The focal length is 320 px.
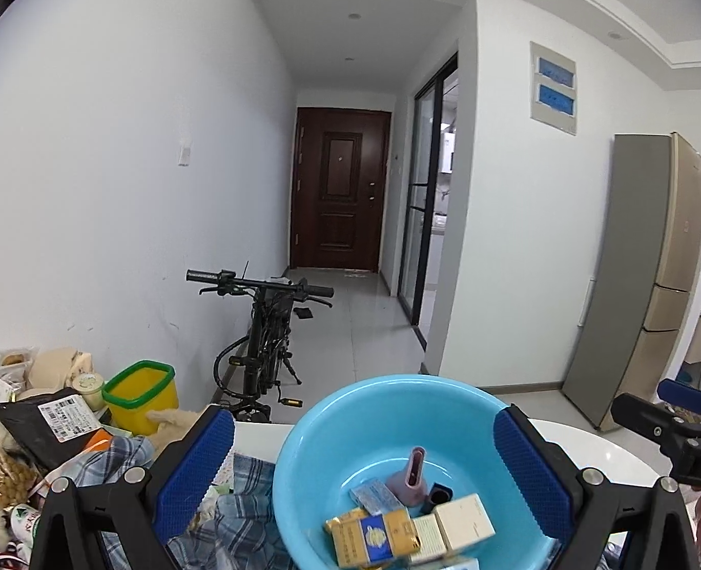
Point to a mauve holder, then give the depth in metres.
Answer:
(410, 483), 0.318 metres

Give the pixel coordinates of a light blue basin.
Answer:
[395,382]

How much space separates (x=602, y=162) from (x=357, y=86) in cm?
304.0

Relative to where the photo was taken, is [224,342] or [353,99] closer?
[224,342]

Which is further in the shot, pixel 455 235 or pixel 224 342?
pixel 224 342

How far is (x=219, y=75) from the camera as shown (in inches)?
48.63

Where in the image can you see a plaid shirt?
(241, 550)

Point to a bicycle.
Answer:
(262, 339)

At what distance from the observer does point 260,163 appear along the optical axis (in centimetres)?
231.3

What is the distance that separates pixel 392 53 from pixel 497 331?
100.15 inches

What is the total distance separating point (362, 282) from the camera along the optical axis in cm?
389.8

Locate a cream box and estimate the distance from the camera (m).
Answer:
[464,522], 0.257 m

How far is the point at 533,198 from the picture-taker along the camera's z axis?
140.2 cm

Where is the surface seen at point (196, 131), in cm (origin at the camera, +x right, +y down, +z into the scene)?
(-68.0, -69.3, 115.7)

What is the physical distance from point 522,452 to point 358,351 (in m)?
2.223

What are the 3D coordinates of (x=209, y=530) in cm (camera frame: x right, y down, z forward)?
(-15.8, 25.9, 23.7)

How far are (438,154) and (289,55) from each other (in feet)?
5.818

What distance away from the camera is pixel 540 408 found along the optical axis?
5.232ft

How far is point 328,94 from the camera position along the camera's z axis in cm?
358.0

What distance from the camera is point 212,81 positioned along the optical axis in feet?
3.864

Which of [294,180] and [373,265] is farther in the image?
[373,265]

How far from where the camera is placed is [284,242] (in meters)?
3.826
